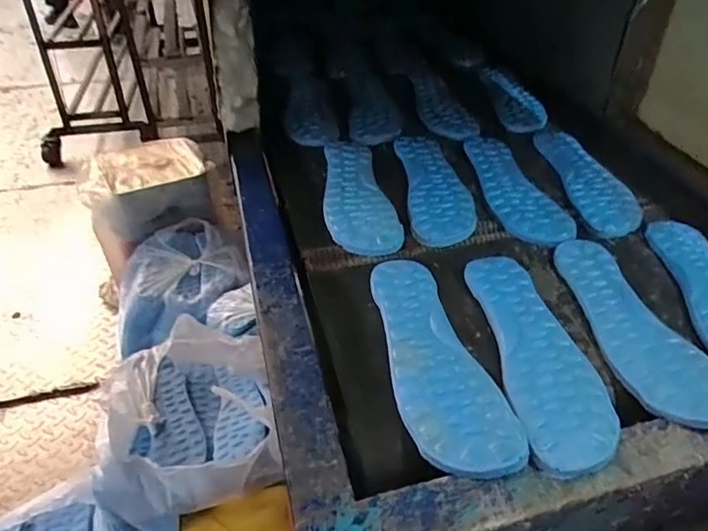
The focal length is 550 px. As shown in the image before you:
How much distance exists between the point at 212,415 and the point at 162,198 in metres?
0.710

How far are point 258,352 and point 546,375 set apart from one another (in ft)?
1.699

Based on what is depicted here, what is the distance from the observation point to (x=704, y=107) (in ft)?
2.553

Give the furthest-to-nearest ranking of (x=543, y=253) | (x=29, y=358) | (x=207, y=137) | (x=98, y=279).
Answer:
1. (x=207, y=137)
2. (x=98, y=279)
3. (x=29, y=358)
4. (x=543, y=253)

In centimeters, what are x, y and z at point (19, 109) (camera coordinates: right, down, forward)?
(-137.1, -64.2, 233.2)

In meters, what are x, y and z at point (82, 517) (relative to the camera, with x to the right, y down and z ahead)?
(-0.430, 0.401, 0.899)

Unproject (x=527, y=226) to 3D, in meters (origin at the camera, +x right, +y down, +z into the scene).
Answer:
(0.199, -0.045, 0.618)

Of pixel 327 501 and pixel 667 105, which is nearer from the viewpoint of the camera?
pixel 327 501

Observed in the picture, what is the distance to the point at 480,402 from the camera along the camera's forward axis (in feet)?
1.388

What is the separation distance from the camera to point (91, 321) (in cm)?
145.7

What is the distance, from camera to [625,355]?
0.470 meters

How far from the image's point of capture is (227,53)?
64.8 cm

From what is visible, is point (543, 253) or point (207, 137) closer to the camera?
point (543, 253)

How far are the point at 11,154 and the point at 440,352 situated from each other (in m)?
2.171

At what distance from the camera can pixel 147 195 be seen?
137.1 cm

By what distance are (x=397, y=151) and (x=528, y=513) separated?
1.689 ft

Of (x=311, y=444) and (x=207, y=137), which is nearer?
(x=311, y=444)

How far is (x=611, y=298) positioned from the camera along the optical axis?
1.723 ft

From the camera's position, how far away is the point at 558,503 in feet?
1.210

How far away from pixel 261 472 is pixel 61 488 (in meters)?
0.429

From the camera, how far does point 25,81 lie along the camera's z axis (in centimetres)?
236.7

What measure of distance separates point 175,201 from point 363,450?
1.115m

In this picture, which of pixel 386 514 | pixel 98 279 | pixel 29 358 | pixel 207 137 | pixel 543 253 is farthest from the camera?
pixel 207 137
